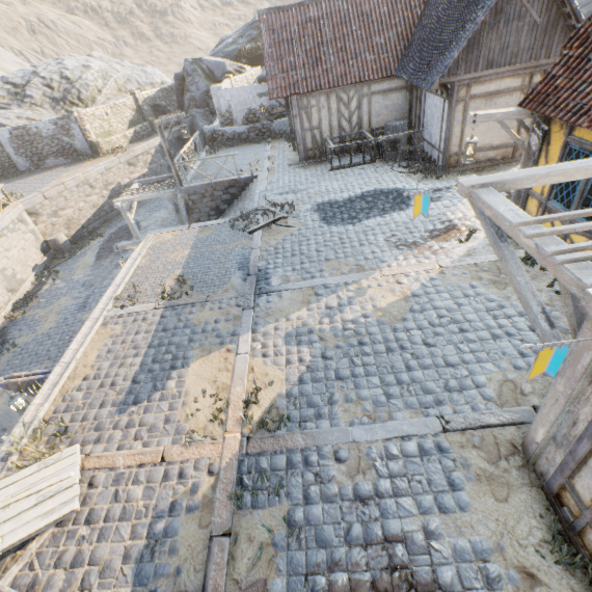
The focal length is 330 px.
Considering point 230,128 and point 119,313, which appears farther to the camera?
point 230,128

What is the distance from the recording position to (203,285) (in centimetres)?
937

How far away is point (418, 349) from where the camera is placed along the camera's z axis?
6448 millimetres

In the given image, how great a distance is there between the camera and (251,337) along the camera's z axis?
24.3 ft

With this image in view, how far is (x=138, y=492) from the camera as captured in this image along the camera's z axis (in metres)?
5.17

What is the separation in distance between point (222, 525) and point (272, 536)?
0.71 meters

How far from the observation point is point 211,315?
27.0 ft

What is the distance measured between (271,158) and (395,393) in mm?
15166

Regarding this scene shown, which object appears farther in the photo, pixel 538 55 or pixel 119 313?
pixel 538 55

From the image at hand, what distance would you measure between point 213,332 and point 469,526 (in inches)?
227

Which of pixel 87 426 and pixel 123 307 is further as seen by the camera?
pixel 123 307

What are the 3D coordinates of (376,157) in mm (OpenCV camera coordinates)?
(3625, -6270, 14926)

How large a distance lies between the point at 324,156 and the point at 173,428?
1401cm

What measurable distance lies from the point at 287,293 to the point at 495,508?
5.69 m

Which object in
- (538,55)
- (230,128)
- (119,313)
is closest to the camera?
(119,313)

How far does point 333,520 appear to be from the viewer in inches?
177

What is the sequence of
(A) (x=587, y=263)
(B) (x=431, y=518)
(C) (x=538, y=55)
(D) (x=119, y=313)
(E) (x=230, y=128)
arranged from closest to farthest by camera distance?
(A) (x=587, y=263) → (B) (x=431, y=518) → (D) (x=119, y=313) → (C) (x=538, y=55) → (E) (x=230, y=128)

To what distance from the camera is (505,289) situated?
24.1ft

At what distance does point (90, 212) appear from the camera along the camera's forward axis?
22.2 meters

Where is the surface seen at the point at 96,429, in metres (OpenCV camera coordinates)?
(-3.72, 2.47, 6.18)

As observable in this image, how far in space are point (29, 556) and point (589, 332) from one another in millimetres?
7514

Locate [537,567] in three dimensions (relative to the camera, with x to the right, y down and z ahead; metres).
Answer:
(2.74, 3.07, 3.85)

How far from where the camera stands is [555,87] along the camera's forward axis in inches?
274
